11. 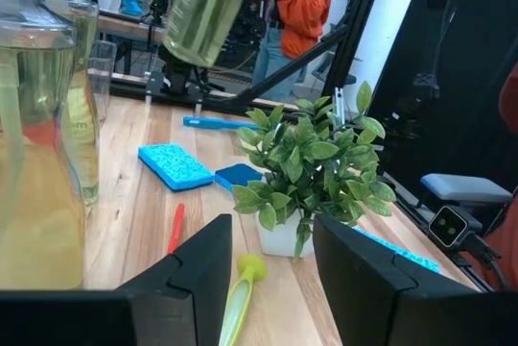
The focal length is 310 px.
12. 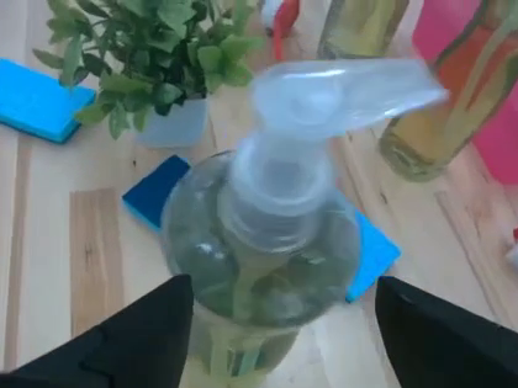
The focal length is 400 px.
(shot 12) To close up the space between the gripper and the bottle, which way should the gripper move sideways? Right.
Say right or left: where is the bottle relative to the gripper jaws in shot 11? Left.
